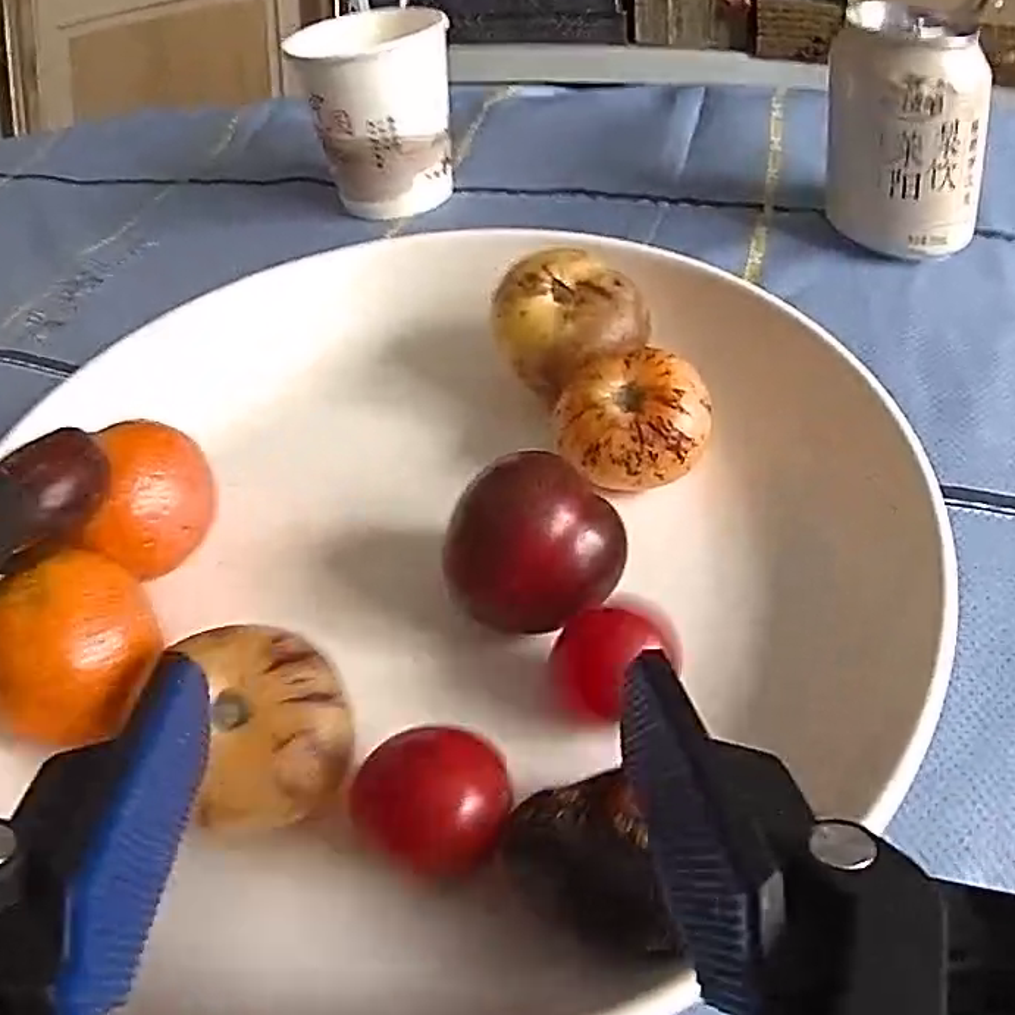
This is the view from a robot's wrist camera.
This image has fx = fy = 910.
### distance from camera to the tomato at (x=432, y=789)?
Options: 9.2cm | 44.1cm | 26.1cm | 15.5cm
15.5cm

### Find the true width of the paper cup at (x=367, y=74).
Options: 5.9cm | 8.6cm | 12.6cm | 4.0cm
5.9cm

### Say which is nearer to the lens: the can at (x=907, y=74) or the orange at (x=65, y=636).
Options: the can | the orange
the orange

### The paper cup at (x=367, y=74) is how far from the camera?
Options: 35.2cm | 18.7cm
35.2cm

